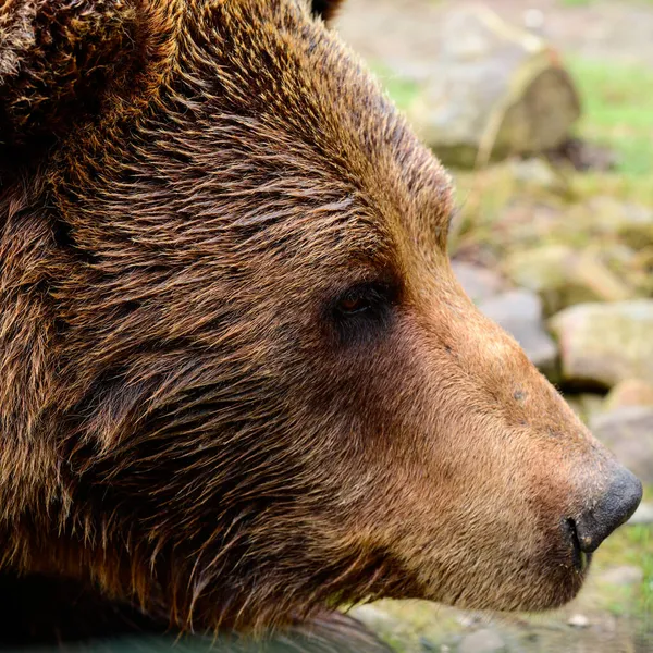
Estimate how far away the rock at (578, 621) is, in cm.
407.4
